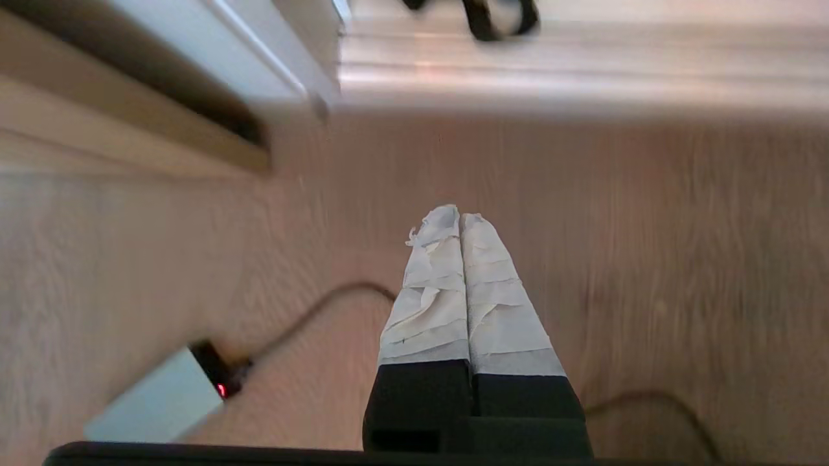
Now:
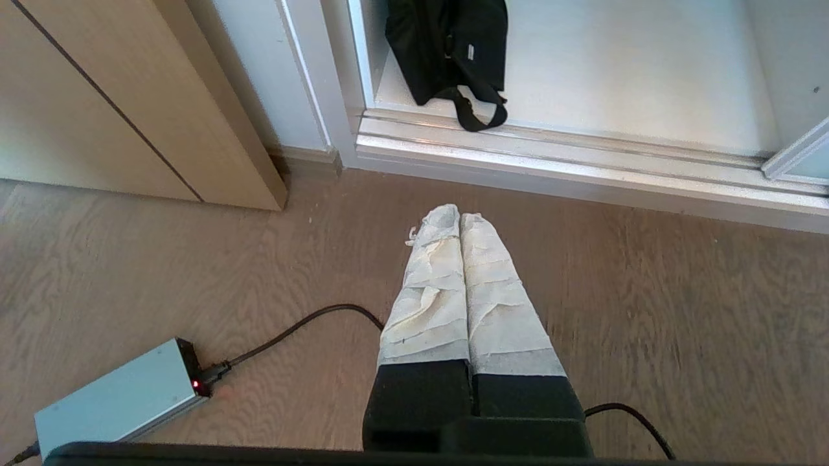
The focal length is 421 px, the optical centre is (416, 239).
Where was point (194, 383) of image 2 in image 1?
[219, 386]
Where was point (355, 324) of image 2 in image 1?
[373, 303]
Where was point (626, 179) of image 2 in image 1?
[704, 94]
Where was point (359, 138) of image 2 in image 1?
[340, 72]
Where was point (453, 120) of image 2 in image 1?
[463, 26]
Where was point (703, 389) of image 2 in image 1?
[766, 346]
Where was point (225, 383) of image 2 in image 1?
[252, 376]
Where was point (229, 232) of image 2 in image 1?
[213, 209]
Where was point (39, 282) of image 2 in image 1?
[35, 287]
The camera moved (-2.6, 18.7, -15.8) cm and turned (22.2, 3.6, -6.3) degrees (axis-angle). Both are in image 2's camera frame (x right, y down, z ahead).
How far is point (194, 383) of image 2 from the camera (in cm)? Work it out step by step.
Same point in image 1: (219, 386)
Lens distortion: small
With the camera's turn undone = (219, 386) rotated by (-22.2, -3.6, 6.3) degrees = (100, 587)
Shift in y = 587 − 383 = 204 px
Pixels from centre = 587 − 239 = 348 px
Depth = (focal length × move down − pixels from centre × move ahead) / shift = (421 × 18.7 − 348 × (-15.8)) / 204 = (7872.7 − (-5498.4)) / 204 = 13371.1 / 204 = 65.5 cm
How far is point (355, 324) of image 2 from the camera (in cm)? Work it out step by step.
Same point in image 1: (373, 303)
Lens distortion: small
With the camera's turn undone = (373, 303) rotated by (-22.2, -3.6, 6.3) degrees = (319, 484)
Shift in y = 484 − 324 = 160 px
Pixels from centre = 484 − 239 = 245 px
Depth = (focal length × move down − pixels from centre × move ahead) / shift = (421 × 18.7 − 245 × (-15.8)) / 160 = (7872.7 − (-3871)) / 160 = 11743.7 / 160 = 73.4 cm
